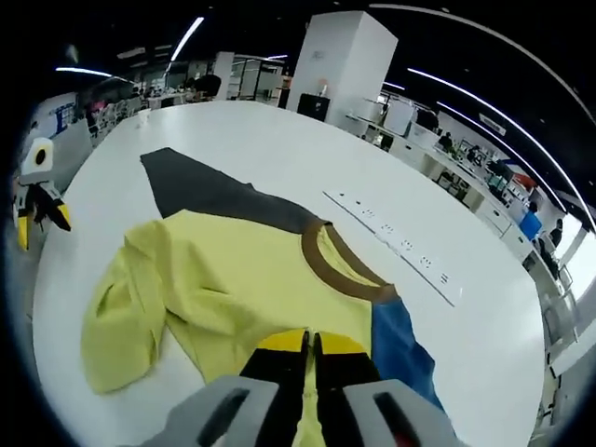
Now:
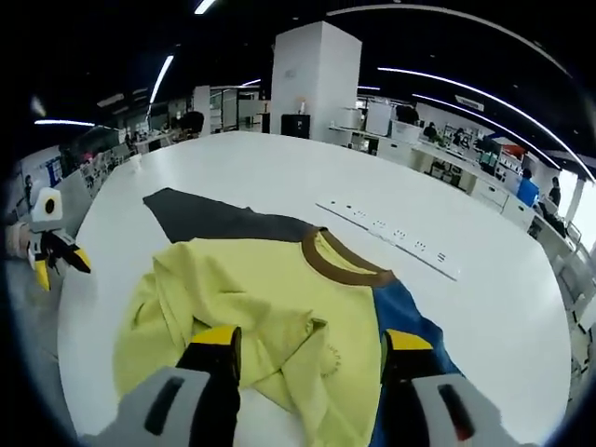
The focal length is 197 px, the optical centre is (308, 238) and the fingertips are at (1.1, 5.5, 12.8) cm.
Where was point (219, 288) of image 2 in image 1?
[198, 282]
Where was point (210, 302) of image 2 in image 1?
[186, 297]
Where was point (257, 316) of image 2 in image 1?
[240, 320]
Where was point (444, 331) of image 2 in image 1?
[436, 363]
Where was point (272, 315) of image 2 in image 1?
[257, 321]
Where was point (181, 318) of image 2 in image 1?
[150, 310]
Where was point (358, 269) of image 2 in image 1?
[361, 278]
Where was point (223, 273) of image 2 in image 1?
[205, 265]
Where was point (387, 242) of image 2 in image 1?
[393, 251]
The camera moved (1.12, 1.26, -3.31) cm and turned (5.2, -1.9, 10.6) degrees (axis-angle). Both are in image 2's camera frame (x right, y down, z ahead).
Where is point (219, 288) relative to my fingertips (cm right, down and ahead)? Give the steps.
Match in image 1: (198, 282)
Lens distortion: large, but it mostly cancels out here
Corrected for the turn = (198, 282) rotated by (-5.2, 1.9, -10.6) degrees = (215, 320)
Shift in y = 320 - 288 = 32 px
Pixels from centre = 320 - 238 = 82 px
Depth = (focal length * move down - pixels from centre * move ahead) / shift = (197 * 1.26 - 82 * (-3.31)) / 32 = (248.22 - (-271.42)) / 32 = 519.64 / 32 = 16.2 cm
Right of the camera ≈ -8.1 cm
Down from the camera ≈ 4.5 cm
From the fingertips = (right, down, depth) - fingertips = (-8.1, 4.5, 16.2) - (1.1, 5.5, 12.8) = (-9.2, -1.0, 3.4) cm
If I closed now, would that point be between the fingertips? no
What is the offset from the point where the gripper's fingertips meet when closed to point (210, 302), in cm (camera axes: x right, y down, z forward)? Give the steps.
Match in image 1: (186, 297)
Lens distortion: too large to triangulate
Estimated depth ≈ 14.9 cm
Right of the camera ≈ -8.4 cm
Down from the camera ≈ 5.5 cm
From the fingertips = (right, down, depth) - fingertips = (-8.4, 5.5, 14.9) - (1.1, 5.5, 12.8) = (-9.5, 0.0, 2.1) cm
If I closed now, would that point be between the fingertips? no
